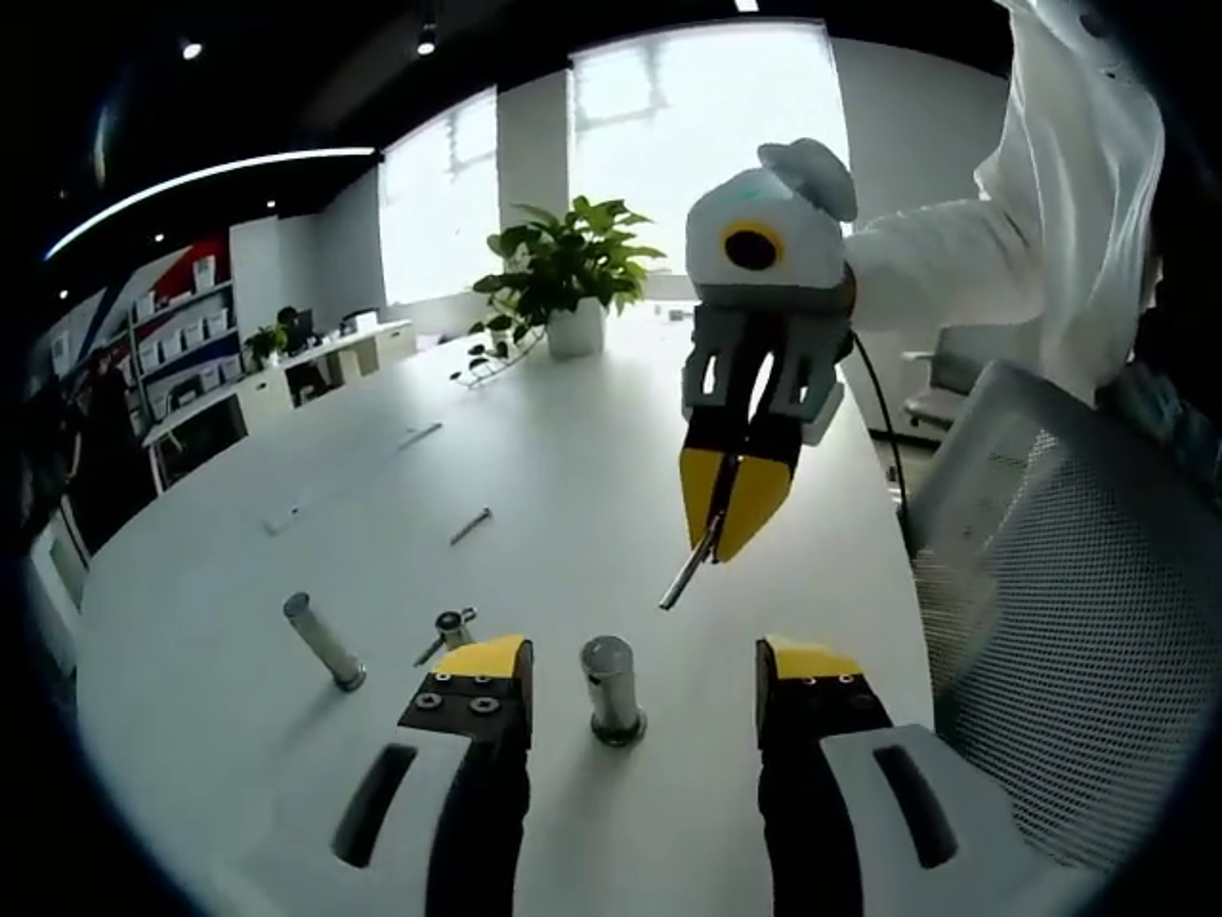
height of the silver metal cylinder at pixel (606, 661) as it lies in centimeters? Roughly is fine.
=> 7cm
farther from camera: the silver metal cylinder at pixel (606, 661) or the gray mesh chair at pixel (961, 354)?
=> The gray mesh chair
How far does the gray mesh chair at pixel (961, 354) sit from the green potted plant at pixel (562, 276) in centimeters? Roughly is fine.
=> 188cm
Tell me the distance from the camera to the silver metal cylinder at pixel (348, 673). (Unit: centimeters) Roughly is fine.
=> 17cm
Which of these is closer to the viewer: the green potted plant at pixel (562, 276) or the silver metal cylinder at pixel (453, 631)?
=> The silver metal cylinder
